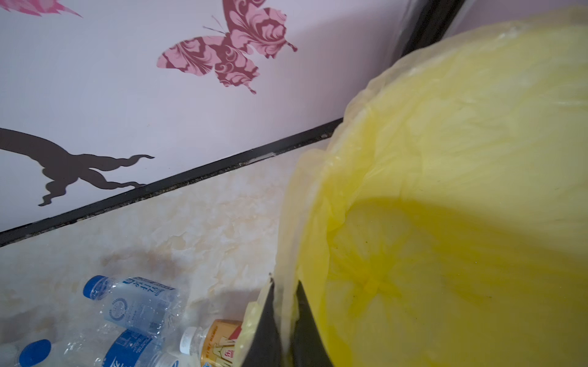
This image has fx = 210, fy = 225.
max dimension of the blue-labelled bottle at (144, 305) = 16 cm
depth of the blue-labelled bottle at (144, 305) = 30 cm
